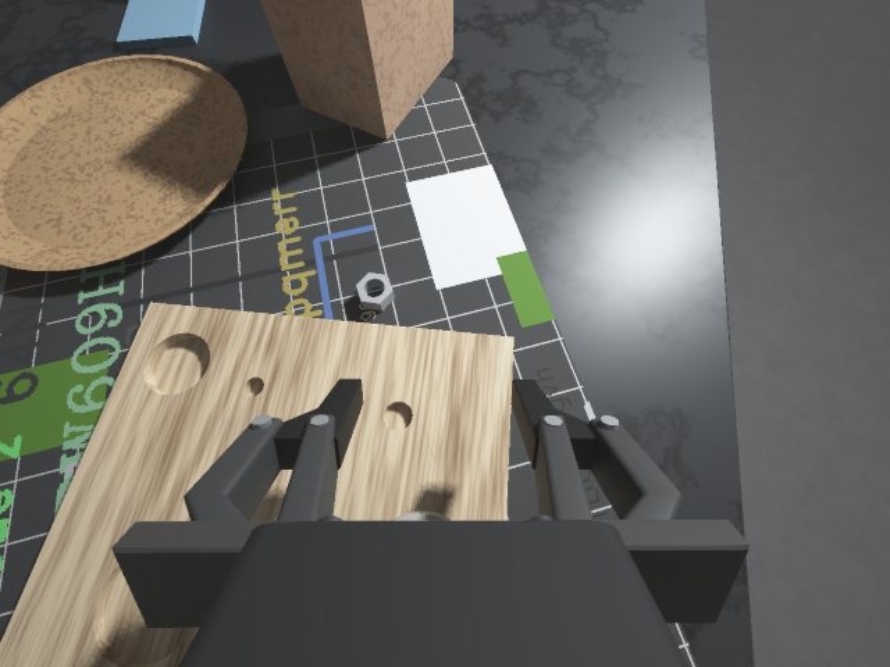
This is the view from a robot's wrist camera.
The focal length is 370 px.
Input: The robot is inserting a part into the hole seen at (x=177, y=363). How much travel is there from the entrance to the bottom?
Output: about 7 millimetres
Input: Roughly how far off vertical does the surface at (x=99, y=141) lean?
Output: about 90 deg
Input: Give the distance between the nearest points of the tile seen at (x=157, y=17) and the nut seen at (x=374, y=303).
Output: about 238 millimetres
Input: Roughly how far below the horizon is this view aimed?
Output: about 69 deg
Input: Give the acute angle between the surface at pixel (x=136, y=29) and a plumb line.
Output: about 90 deg
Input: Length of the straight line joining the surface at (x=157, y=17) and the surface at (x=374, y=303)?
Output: about 289 millimetres
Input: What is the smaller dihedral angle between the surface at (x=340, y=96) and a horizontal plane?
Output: about 90 deg
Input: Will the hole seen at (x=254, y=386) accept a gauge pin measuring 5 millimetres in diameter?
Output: yes
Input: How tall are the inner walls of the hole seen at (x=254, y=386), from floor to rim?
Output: about 6 millimetres
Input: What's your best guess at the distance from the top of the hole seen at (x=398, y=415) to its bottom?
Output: about 4 millimetres
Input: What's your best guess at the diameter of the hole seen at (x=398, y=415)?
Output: about 12 millimetres
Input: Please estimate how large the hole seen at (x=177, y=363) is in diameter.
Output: about 29 millimetres
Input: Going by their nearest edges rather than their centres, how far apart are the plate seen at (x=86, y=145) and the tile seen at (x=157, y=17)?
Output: about 29 millimetres
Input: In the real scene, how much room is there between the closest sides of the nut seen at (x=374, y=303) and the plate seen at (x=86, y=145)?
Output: about 95 millimetres
